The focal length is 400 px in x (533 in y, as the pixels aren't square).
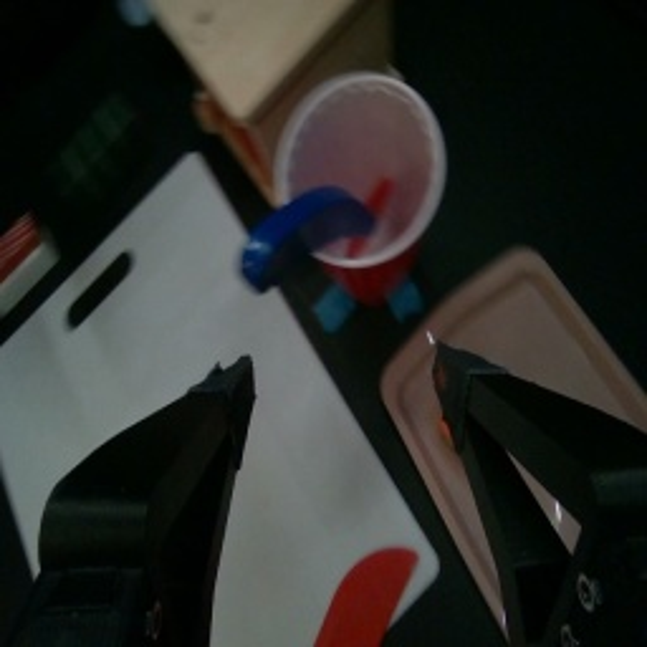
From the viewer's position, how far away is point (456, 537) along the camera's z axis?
0.868 ft

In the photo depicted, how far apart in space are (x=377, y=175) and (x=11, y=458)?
1.181ft

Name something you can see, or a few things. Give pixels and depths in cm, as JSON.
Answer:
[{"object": "plate", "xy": [557, 355], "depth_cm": 28.4}]

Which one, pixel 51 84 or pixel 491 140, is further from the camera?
pixel 51 84

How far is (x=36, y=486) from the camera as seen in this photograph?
33.4 cm

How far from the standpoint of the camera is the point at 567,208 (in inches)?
12.09

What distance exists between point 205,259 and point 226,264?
21mm

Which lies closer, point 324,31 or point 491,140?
point 324,31

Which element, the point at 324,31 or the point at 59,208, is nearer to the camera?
the point at 324,31

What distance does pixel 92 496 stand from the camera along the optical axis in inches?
2.84

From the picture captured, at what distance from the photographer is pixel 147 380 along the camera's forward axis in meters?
0.34

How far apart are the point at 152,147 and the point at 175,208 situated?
6.5cm

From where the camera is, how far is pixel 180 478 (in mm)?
84

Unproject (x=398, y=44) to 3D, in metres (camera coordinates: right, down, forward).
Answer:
(0.069, -0.197, 0.374)

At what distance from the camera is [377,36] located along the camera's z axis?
0.29 m

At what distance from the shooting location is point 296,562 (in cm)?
28.1

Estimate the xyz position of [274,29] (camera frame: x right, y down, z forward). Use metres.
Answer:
(-0.032, -0.136, 0.245)

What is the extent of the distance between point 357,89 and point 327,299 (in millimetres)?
134
